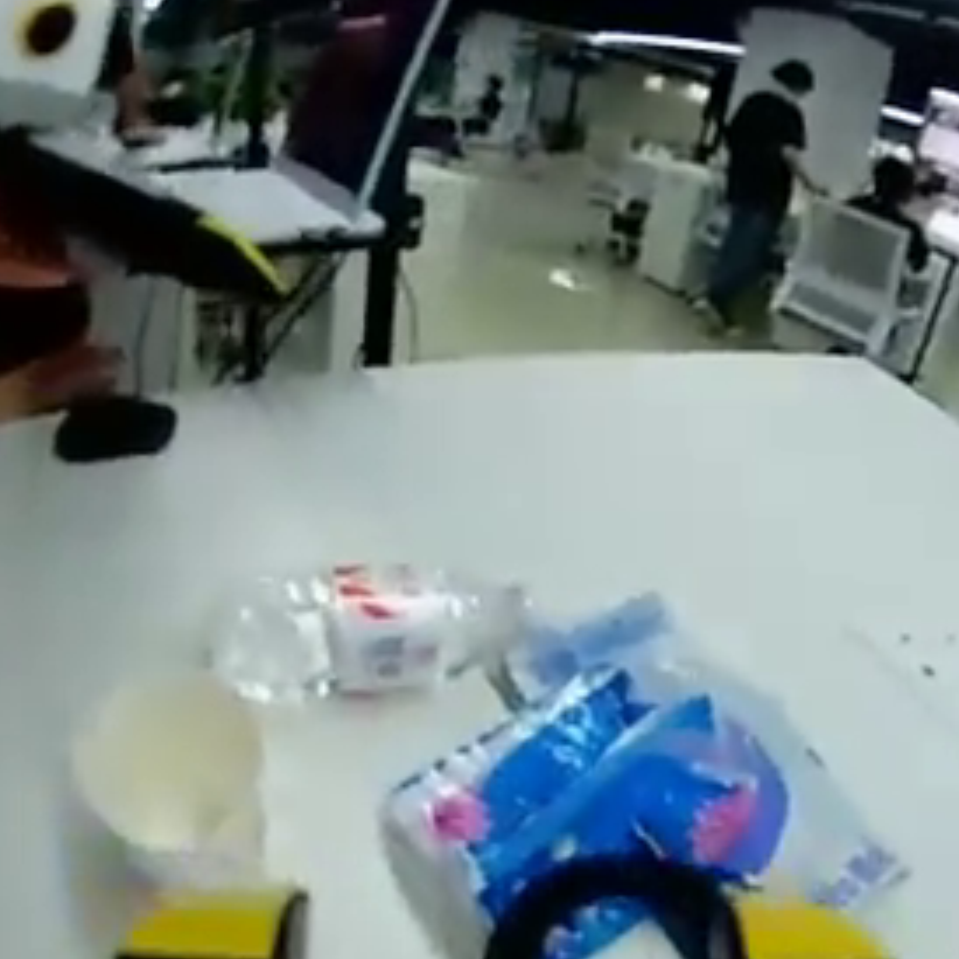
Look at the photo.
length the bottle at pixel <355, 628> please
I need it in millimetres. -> 163 millimetres
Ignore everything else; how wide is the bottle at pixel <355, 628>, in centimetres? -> 6.0 centimetres
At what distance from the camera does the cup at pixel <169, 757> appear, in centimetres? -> 23.7 centimetres
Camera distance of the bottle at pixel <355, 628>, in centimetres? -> 32.7 centimetres
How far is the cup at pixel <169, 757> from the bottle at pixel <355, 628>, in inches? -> 4.4 inches
